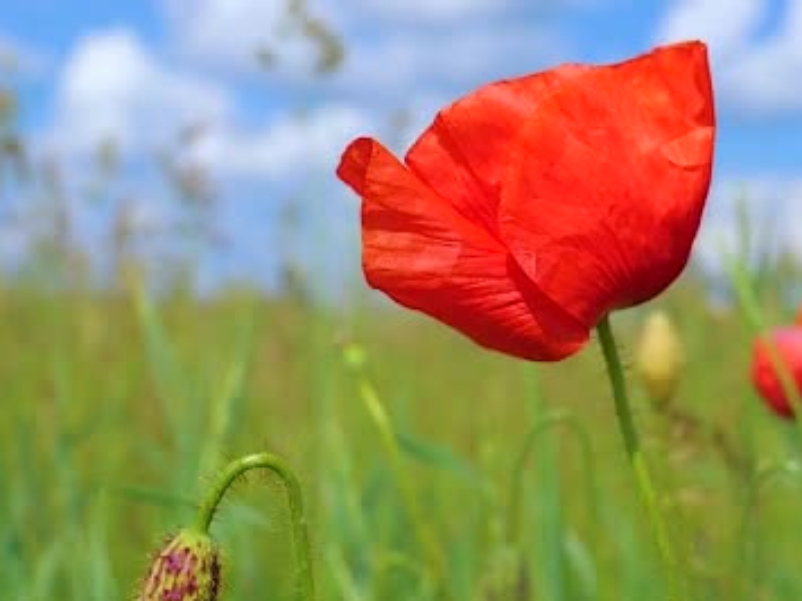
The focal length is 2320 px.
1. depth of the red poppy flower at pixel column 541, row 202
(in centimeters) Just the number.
31.9
